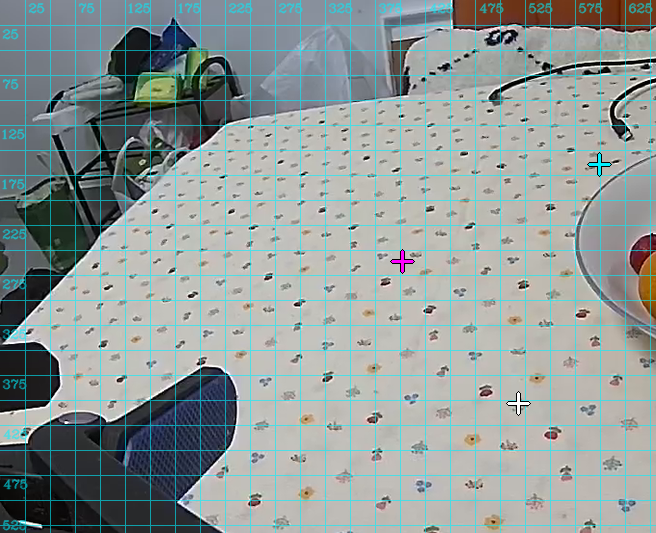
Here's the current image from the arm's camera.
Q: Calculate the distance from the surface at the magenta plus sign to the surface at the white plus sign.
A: around 15.5 centimetres
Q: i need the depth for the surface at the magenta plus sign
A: around 46.3 centimetres
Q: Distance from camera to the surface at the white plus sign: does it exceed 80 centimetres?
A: no
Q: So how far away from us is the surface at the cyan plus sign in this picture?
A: around 49.5 centimetres
